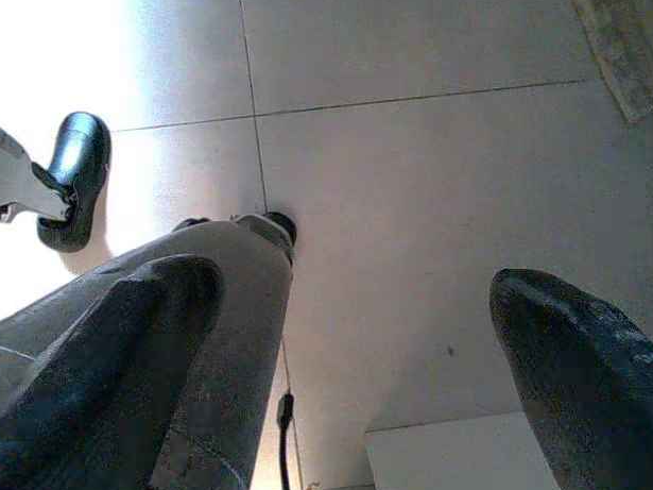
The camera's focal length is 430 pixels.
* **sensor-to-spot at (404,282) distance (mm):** 618
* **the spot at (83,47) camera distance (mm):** 560
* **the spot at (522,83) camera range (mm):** 593
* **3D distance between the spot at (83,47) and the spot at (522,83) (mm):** 593
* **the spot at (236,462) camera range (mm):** 100
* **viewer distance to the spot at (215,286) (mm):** 99
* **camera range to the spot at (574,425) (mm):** 71
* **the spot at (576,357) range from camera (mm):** 70
